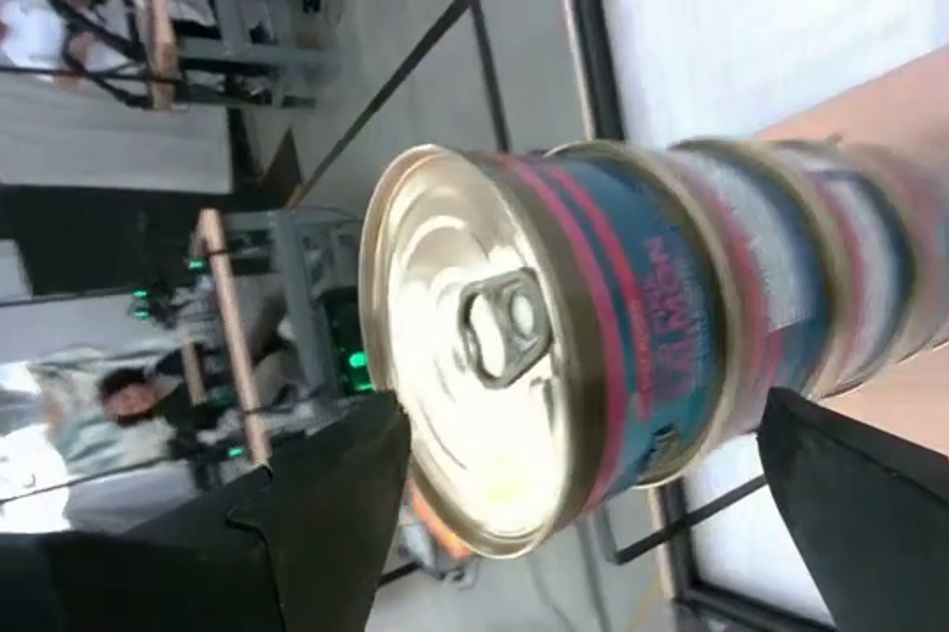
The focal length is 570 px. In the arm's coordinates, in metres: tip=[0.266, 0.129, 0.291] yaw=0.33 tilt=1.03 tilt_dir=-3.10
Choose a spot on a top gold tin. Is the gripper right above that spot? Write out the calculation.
Top gold tin: pixel (526, 334)
Where the gripper would land: (583, 420)
Error right in the picture ≈ 0.004 m
Error up in the picture ≈ 0.019 m
Picture right, in the arm's axes = (cos(yaw), sin(yaw)) = (cos(0.33), sin(0.33)) = (0.946, 0.324)
Picture up, in the arm's axes = (-sin(yaw), cos(yaw)) = (-0.324, 0.946)
Move = error right × picture right + error up × picture up = 0.004 × (0.946, 0.324) + 0.019 × (-0.324, 0.946) = (-0.002, 0.019) m
Goal = tip + move = (0.266, 0.129) + (-0.002, 0.019) = (0.264, 0.148) m
Length of the move = √((-0.002)² + 0.019²) = 0.019 m
Lined up (within 0.02 m)? 0.019 < 0.02, so yes
